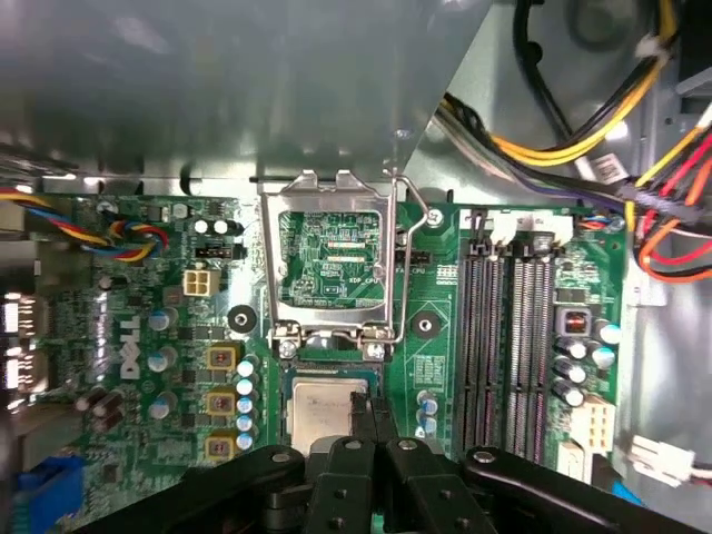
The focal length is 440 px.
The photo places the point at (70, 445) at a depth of 18.2 cm.
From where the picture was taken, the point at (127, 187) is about 18.6 cm away.
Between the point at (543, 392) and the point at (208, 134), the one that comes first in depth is the point at (208, 134).
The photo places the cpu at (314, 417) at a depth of 17.2 cm.
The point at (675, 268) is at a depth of 17.7 cm.
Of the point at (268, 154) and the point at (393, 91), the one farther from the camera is the point at (268, 154).
